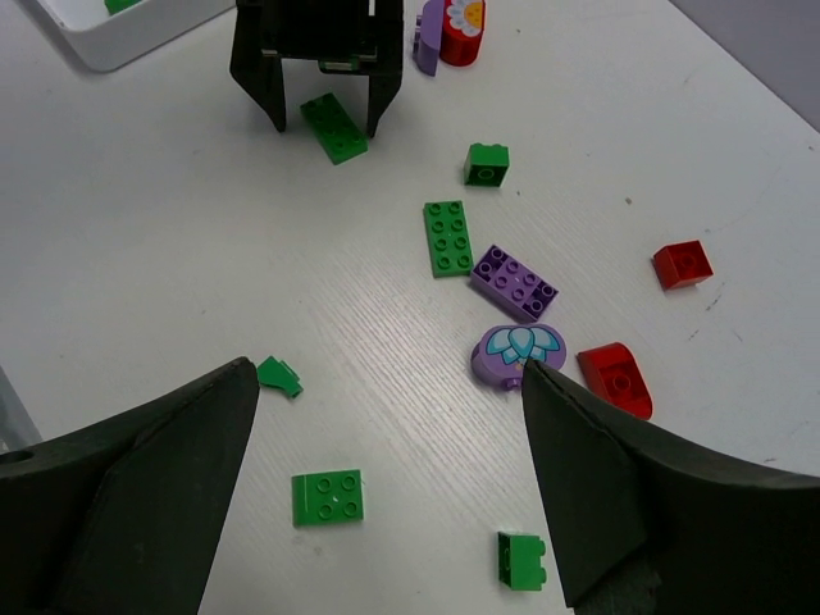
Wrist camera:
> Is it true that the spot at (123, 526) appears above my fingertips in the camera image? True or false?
False.
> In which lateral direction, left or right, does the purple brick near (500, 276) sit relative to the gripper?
Right.
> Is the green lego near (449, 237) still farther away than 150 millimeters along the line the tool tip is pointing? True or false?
True.
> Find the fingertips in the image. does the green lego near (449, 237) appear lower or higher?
Higher.
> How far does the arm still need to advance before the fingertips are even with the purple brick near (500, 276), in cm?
18.4 centimeters.
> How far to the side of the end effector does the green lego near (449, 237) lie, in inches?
Right 1.4 inches.
